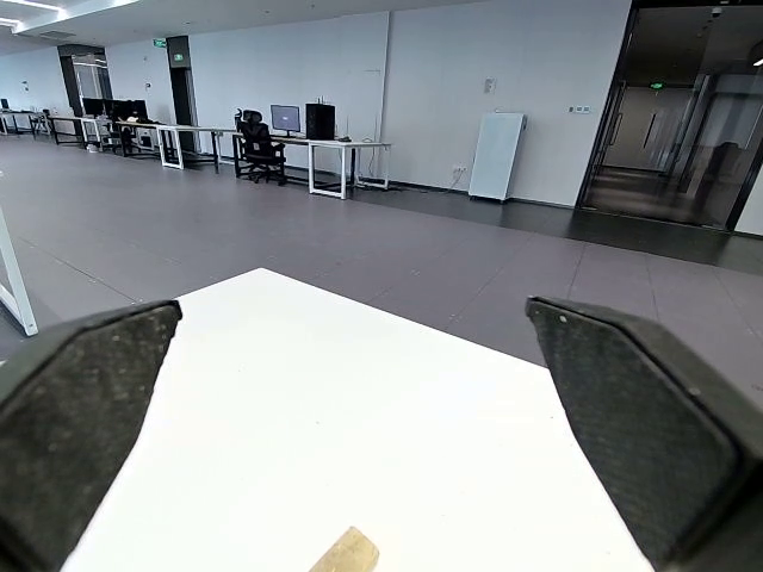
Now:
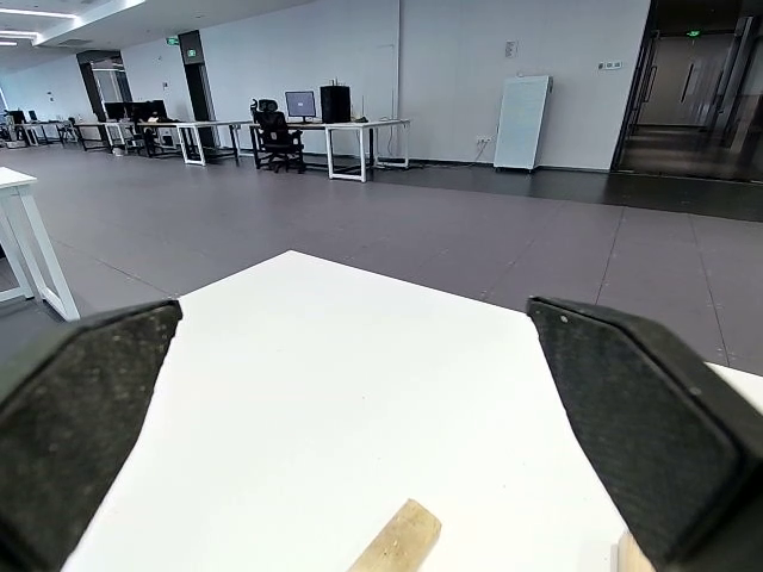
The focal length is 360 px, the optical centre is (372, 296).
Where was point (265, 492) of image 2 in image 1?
[211, 517]
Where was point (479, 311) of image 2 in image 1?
[438, 341]
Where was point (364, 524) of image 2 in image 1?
[305, 551]
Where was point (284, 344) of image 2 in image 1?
[245, 366]
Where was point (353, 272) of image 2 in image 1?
[321, 294]
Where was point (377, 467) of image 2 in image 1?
[324, 494]
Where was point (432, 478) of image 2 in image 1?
[376, 506]
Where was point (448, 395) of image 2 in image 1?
[400, 423]
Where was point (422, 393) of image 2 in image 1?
[375, 421]
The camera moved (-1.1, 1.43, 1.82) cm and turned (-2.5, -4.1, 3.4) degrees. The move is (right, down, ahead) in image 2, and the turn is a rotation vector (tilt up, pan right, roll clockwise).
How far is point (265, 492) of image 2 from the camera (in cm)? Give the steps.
Match in image 1: (211, 517)
Lens distortion: small
With the camera's turn undone = (211, 517) rotated by (2.5, 4.1, -3.4) degrees = (257, 498)
Parallax in x = 257 - 265 = -8 px, too small to triangulate
Depth ~ 24.7 cm
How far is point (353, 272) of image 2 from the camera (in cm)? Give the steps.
Match in image 1: (321, 294)
Lens distortion: small
With the camera's turn undone = (321, 294) rotated by (2.5, 4.1, -3.4) degrees = (347, 281)
Parallax in y = 281 - 272 = 9 px, too small to triangulate
Depth ~ 57.1 cm
